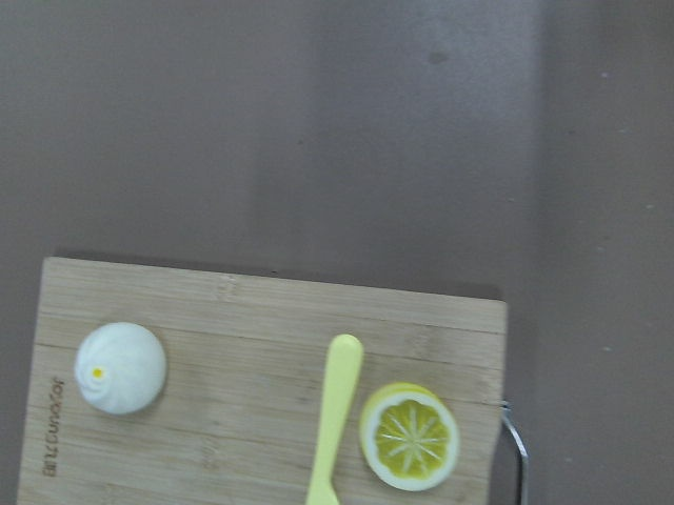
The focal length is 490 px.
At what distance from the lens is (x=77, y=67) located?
0.38 m

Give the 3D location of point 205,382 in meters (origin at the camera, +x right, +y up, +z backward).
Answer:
(-0.091, -0.090, -0.333)

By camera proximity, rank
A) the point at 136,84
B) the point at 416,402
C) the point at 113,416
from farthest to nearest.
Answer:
the point at 136,84, the point at 113,416, the point at 416,402

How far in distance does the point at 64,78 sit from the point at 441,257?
324 mm

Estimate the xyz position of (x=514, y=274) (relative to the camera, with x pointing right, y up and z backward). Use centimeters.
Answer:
(11.7, -1.5, -32.5)

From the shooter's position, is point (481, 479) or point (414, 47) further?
point (414, 47)

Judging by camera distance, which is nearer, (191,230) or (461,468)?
(461,468)

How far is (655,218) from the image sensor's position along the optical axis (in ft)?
1.03

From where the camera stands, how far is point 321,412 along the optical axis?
0.31m

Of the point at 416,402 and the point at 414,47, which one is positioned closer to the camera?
the point at 416,402

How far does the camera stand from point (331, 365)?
31.5cm

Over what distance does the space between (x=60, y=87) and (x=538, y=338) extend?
0.40 meters

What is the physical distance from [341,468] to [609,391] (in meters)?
0.18

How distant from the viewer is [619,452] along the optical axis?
12.14 inches

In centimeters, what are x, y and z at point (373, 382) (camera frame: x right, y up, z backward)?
(2.3, -8.5, -31.6)

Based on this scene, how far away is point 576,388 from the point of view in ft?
1.03

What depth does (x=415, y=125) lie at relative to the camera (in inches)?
13.42

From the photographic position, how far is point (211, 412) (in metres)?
0.33

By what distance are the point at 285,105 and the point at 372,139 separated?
0.07 metres

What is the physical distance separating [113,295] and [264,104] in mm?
176

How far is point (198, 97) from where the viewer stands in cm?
36.7

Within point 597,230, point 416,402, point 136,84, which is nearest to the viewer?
point 416,402

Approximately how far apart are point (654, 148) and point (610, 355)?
5.41 inches
